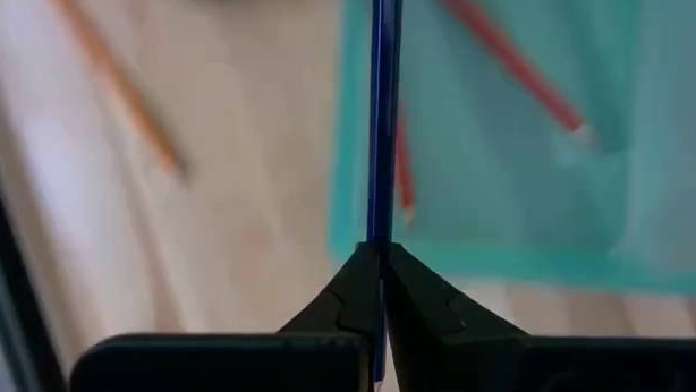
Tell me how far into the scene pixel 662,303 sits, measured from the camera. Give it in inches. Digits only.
8.8
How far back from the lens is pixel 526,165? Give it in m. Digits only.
0.229
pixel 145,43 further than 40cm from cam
nope
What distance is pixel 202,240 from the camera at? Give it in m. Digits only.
0.246
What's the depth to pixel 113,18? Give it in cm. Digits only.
24.8
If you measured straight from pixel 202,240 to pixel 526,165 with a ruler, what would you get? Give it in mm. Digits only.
216
